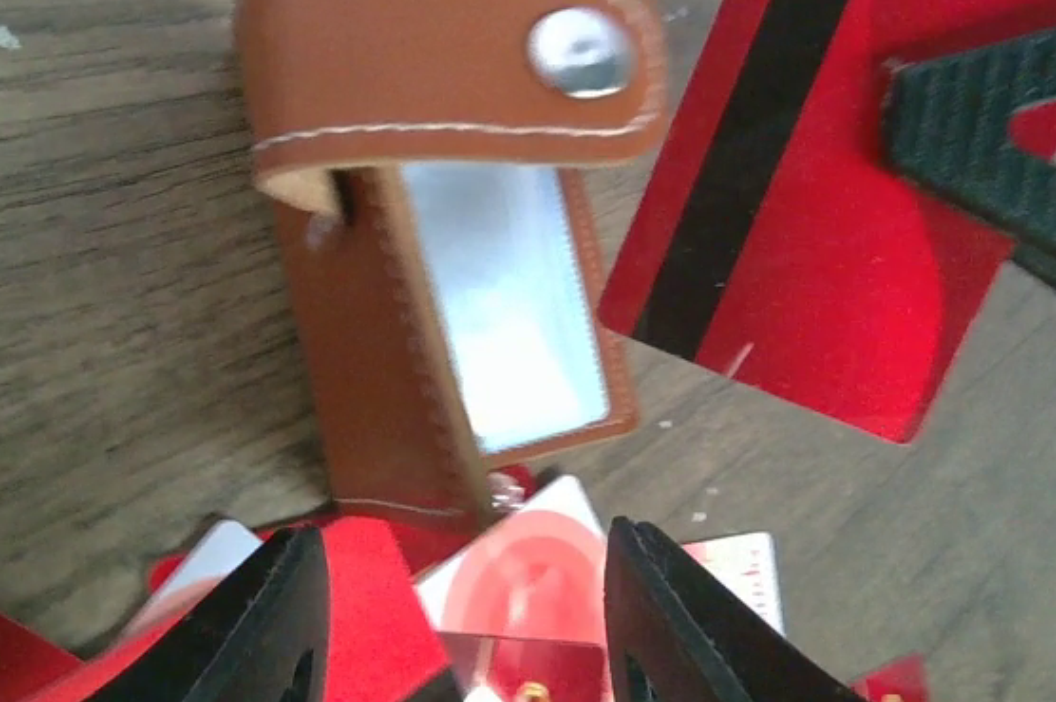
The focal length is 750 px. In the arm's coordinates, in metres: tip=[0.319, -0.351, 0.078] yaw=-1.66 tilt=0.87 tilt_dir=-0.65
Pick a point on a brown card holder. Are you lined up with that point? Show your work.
Brown card holder: at (432, 93)
Spot straight below the gripper: (307, 548)
Error right in the image: about -0.025 m (measured in the arm's xy plane; from this camera angle, the point appears right of the landing spot)
Error up in the image: about 0.043 m
Image right, in the arm's axes = (cos(yaw), sin(yaw)) = (cos(-1.66), sin(-1.66)) = (-0.089, -0.996)
Image up, in the arm's axes = (-sin(yaw), cos(yaw)) = (0.996, -0.089)
Move = error right * image right + error up * image up = -0.025 * (-0.089, -0.996) + 0.043 * (0.996, -0.089) = (0.045, 0.021) m
Target = tip + move = (0.319, -0.351) + (0.045, 0.021) = (0.364, -0.330) m
Distance to move = sqrt(0.045^2 + 0.021^2) = 0.050 m
Lined up (within 0.02 m)? 0.050 >= 0.02, so no
